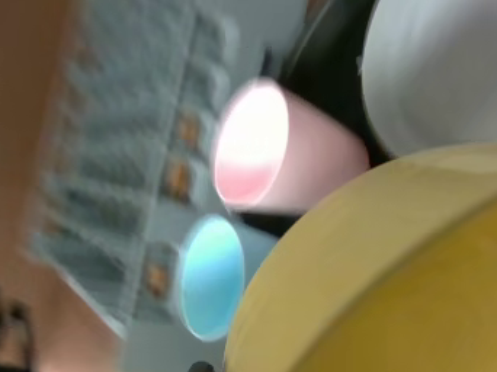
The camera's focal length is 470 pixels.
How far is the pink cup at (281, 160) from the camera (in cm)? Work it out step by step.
Physical size ~ 7.3 cm
Opposite edges: (248, 210), (315, 109)
Apparent size = sqrt((315 - 248)**2 + (210 - 109)**2) = 121 px
Depth = focal length * physical size / apparent size = 470 * 7.3 / 121 = 28.4 cm
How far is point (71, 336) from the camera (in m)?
0.822
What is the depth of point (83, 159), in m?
0.783
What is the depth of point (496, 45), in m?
0.256
